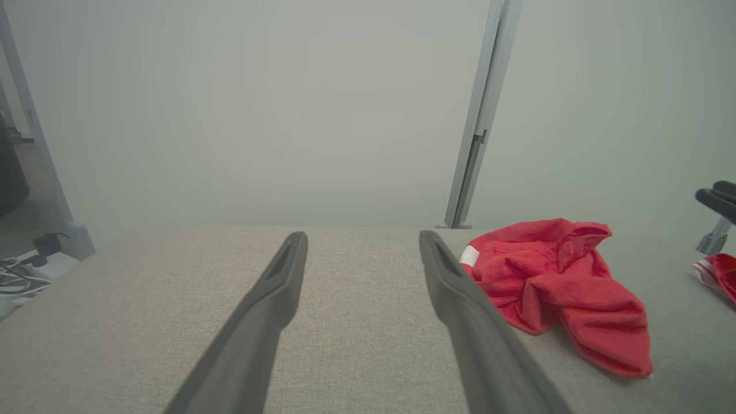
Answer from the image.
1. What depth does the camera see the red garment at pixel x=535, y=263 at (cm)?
28.6 cm
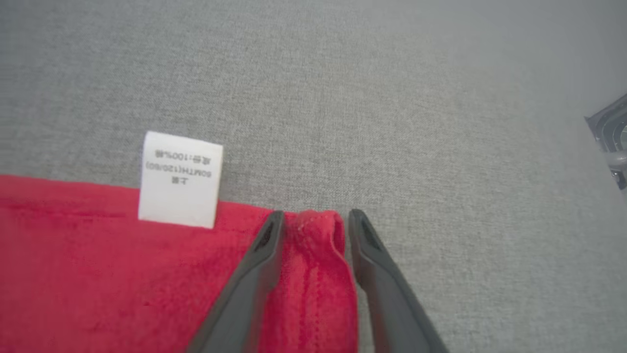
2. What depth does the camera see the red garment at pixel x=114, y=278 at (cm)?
8.3 cm
